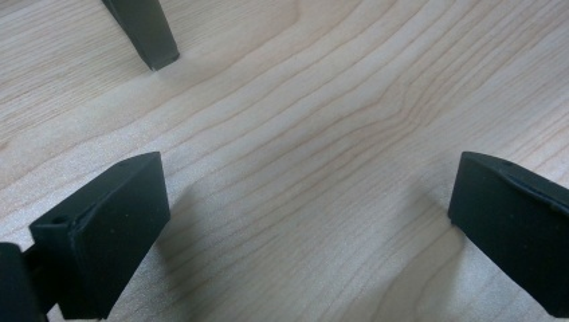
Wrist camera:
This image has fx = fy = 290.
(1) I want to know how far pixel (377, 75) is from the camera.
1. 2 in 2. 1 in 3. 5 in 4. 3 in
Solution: 3. 5 in
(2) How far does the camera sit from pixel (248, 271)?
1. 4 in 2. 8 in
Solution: 1. 4 in
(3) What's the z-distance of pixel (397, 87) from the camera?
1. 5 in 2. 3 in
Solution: 1. 5 in
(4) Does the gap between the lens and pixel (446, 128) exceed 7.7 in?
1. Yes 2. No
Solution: 2. No
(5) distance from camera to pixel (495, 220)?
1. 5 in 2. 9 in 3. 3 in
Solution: 3. 3 in
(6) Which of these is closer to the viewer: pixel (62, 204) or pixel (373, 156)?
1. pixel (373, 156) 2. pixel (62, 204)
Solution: 2. pixel (62, 204)
